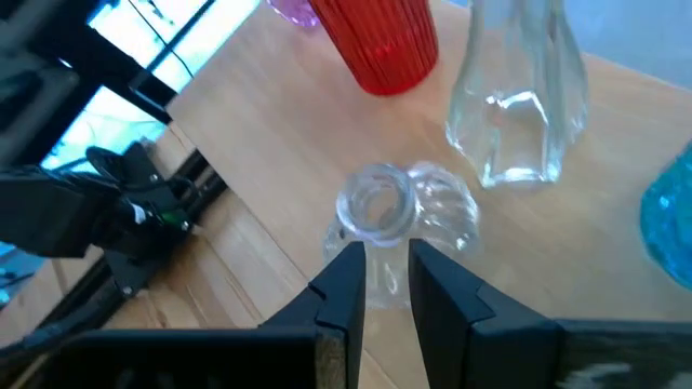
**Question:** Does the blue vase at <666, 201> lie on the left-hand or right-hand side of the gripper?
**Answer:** right

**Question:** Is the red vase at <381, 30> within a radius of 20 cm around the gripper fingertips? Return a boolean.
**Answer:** True

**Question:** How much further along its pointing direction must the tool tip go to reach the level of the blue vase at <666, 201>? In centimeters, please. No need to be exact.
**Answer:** 3

